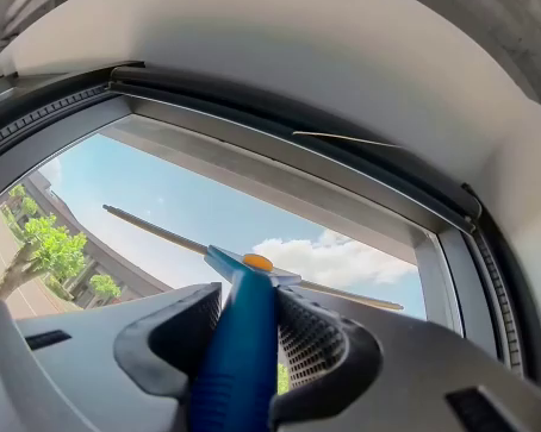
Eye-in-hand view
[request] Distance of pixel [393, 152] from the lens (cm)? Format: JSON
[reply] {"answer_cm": 24.1}
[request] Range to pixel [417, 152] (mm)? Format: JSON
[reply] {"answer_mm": 310}
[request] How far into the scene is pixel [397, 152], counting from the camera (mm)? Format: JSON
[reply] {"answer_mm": 242}
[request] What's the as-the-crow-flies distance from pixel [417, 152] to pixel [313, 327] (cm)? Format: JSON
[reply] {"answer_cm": 41.6}
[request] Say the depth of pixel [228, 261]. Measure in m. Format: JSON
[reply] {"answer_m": 0.126}
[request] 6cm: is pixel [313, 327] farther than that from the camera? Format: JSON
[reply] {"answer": true}
